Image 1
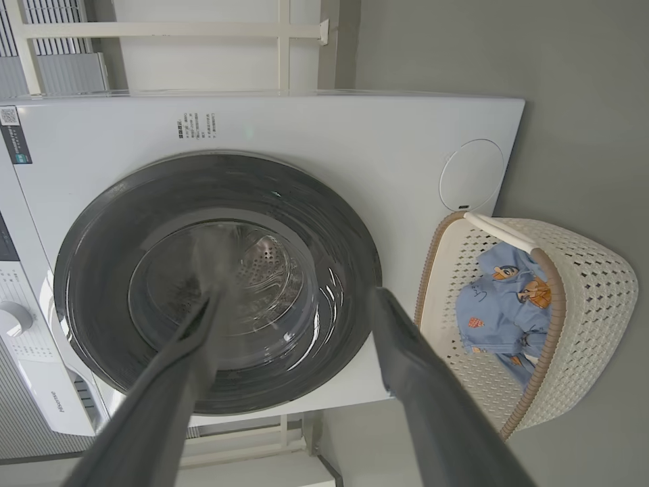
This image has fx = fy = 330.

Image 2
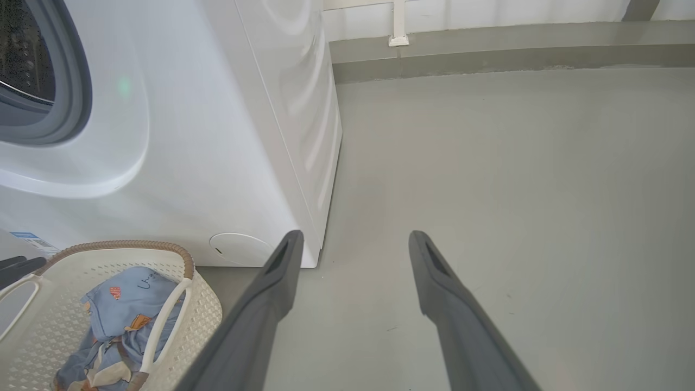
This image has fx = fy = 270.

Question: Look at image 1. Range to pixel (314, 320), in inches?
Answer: 22 inches

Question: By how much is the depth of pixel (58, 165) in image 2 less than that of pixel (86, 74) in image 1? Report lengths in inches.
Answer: 26 inches

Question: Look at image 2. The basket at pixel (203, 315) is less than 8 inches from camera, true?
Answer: nope

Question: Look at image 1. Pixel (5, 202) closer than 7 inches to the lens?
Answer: nope

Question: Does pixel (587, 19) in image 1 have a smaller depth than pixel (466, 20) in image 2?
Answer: yep

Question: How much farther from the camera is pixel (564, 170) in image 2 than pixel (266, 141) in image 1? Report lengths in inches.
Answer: 5 inches

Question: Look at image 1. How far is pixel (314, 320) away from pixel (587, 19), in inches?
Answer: 21 inches

